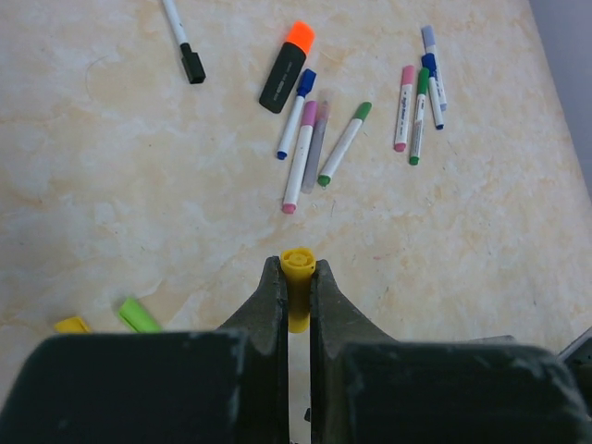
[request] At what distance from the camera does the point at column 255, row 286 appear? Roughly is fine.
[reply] 0.31 m
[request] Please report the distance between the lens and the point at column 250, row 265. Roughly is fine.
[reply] 0.32 m
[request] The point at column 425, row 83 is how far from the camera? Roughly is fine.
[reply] 0.47 m
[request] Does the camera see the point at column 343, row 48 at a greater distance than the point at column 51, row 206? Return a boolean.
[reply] true
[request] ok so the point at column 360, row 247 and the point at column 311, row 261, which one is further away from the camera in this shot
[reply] the point at column 360, row 247
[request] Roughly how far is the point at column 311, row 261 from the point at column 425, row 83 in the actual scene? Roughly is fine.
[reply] 0.43 m
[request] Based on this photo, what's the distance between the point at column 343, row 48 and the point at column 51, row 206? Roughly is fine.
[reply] 0.34 m
